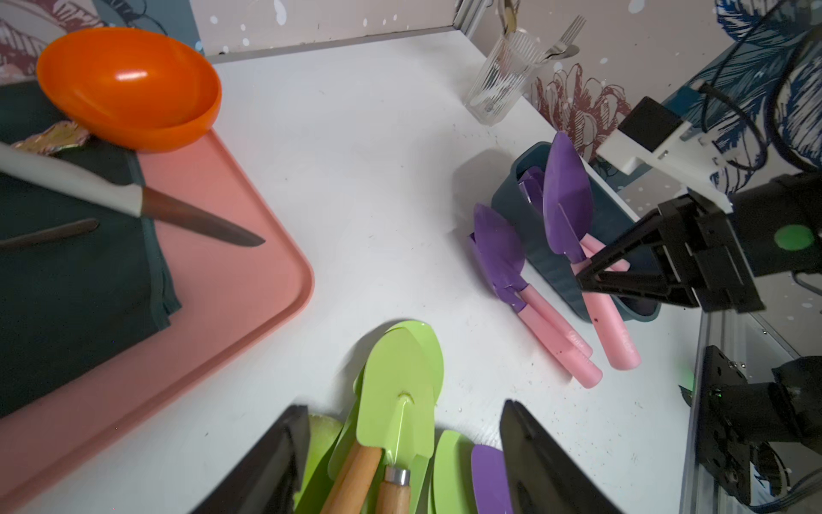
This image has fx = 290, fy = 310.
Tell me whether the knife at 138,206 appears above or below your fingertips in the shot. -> Above
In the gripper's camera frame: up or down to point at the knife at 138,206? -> Up
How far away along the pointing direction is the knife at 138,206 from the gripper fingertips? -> Around 0.161 meters
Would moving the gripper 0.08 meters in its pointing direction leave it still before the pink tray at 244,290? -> Yes
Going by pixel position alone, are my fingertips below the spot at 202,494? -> No
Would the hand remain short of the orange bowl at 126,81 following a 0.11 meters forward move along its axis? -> Yes
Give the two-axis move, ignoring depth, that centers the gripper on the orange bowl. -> Left: 0.246 meters, up: 0.099 meters
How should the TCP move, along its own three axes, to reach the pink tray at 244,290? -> Left: 0.137 meters, down: 0.050 meters, forward: 0.143 meters
